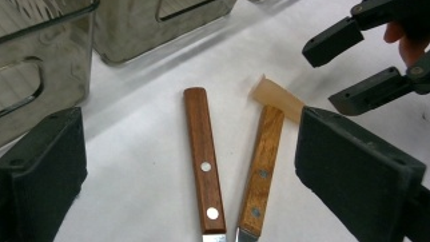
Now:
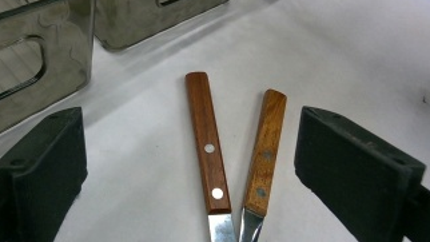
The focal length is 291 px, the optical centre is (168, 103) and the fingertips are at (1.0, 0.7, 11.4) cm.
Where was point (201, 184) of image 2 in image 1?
[197, 201]
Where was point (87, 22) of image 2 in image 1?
[86, 41]
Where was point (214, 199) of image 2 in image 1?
[209, 219]
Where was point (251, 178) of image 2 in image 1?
[247, 197]
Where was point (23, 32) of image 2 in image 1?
[21, 55]
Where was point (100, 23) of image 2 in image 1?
[100, 37]
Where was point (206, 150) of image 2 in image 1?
[202, 168]
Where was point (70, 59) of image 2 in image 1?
[68, 75]
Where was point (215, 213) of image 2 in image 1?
[210, 233]
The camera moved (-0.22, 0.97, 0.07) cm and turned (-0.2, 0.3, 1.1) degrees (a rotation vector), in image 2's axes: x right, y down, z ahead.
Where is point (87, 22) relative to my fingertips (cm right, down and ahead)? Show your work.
In image 1: (86, 41)
Lens distortion: small
Corrected for the turn = (86, 41) rotated by (0.2, -0.3, -1.1) degrees = (83, 41)
Disparity in y = 41 − 22 = 19 px
Pixels from centre = 41 − 103 = -62 px
Depth = (focal length × move down − pixels from centre × move ahead) / disparity = (291 × 0.97 − (-62) × 0.07) / 19 = (282.27 − (-4.34)) / 19 = 286.61 / 19 = 15.1 cm
Right of the camera = (x − centre x) × depth / focal length = (87 − 168) × 15.1 / 291 = -4.2 cm
Down from the camera = (y − centre y) × depth / focal length = (22 − 103) × 15.1 / 291 = -4.2 cm
From the fingertips = (right, down, depth) − fingertips = (-4.2, -4.2, 15.1) − (1.0, 0.7, 11.4) = (-5.2, -4.9, 3.7) cm
Is that point where the fingertips would close? no
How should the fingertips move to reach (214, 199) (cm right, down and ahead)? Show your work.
In image 1: (209, 219)
Lens distortion: small
Corrected for the turn = (209, 219) rotated by (0.2, -0.3, -1.1) degrees = (210, 217)
Disparity in y = 217 − 199 = 18 px
Pixels from centre = 217 − 103 = 114 px
Depth = (focal length × move down − pixels from centre × move ahead) / disparity = (291 × 0.97 − 114 × 0.07) / 18 = (282.27 − 7.98) / 18 = 274.29 / 18 = 15.2 cm
Right of the camera = (x − centre x) × depth / focal length = (214 − 168) × 15.2 / 291 = 2.4 cm
Down from the camera = (y − centre y) × depth / focal length = (199 − 103) × 15.2 / 291 = 5.0 cm
From the fingertips = (right, down, depth) − fingertips = (2.4, 5.0, 15.2) − (1.0, 0.7, 11.4) = (1.4, 4.3, 3.8) cm
Is that point where the fingertips would close? no
